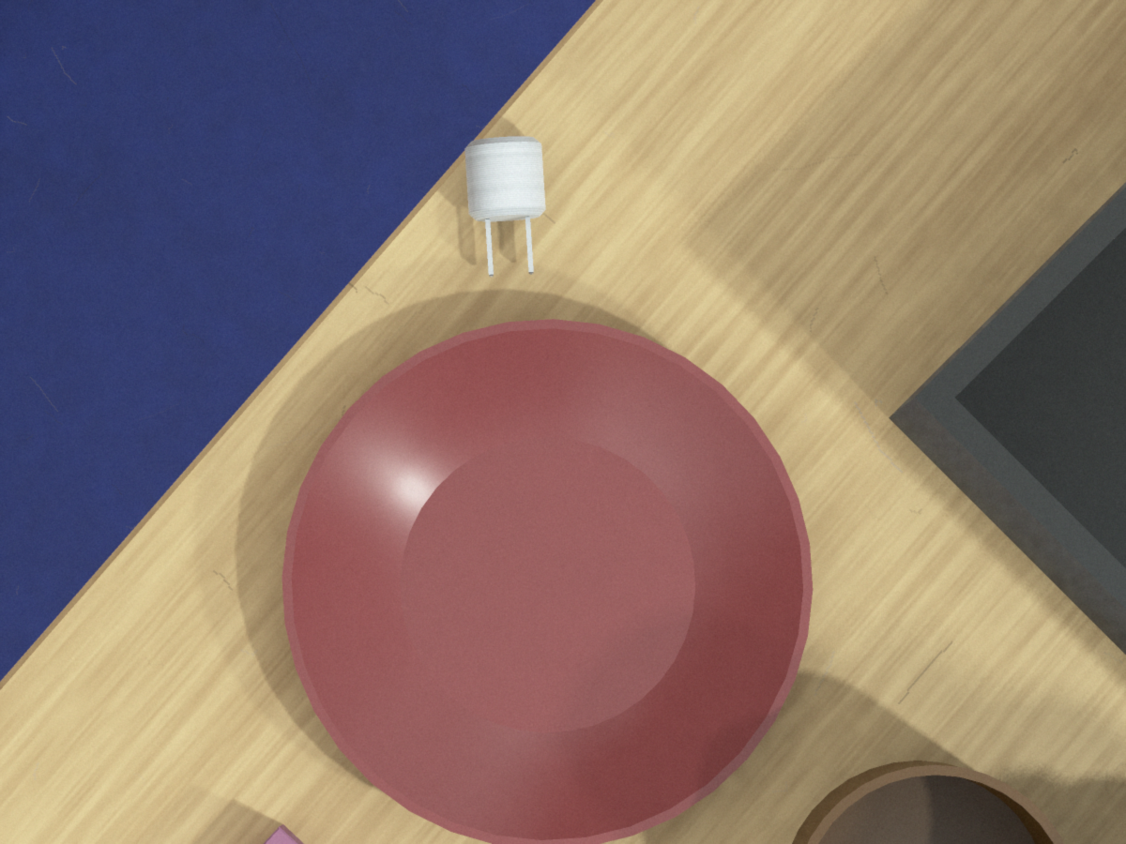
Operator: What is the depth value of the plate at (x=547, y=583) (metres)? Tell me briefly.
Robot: The plate at (x=547, y=583) is at a depth of 1.60 meters.
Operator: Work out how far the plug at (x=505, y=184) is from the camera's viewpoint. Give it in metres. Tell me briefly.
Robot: The estimated depth of the plug at (x=505, y=184) from the camera is 1.59 meters.
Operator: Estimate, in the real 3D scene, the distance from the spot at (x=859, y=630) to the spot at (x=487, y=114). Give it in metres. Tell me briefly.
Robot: As the crow flies, the spot at (x=859, y=630) to the spot at (x=487, y=114) is 0.91 meters.
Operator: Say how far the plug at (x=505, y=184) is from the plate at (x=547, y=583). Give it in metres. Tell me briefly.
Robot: The real-world distance between the plug at (x=505, y=184) and the plate at (x=547, y=583) is approximately 0.13 meters.
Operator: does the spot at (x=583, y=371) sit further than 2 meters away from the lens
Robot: nope
